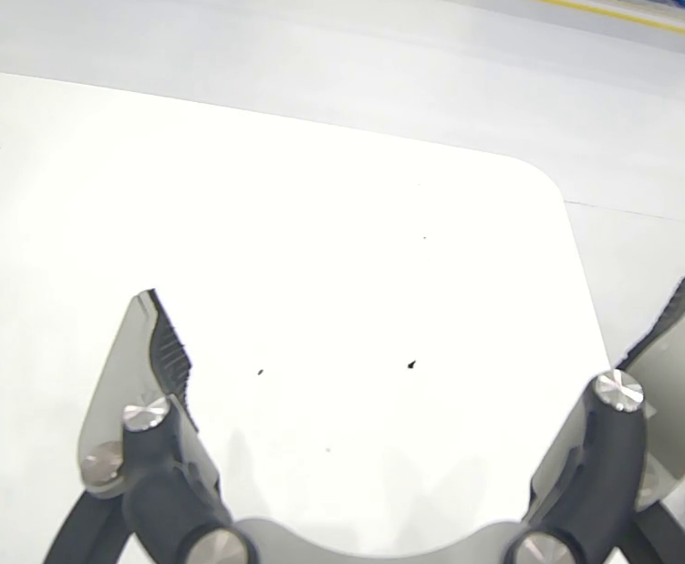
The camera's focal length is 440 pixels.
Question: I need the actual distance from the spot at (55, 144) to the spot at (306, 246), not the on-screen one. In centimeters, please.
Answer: ~22.7 centimeters

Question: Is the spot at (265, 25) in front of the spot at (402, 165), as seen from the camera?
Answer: no

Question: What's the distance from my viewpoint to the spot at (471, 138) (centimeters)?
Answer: ~144.3 centimeters

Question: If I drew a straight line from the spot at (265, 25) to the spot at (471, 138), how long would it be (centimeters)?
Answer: ~98.1 centimeters

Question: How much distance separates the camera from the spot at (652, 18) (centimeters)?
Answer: ~231.6 centimeters

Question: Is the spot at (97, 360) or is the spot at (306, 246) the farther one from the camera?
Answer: the spot at (306, 246)

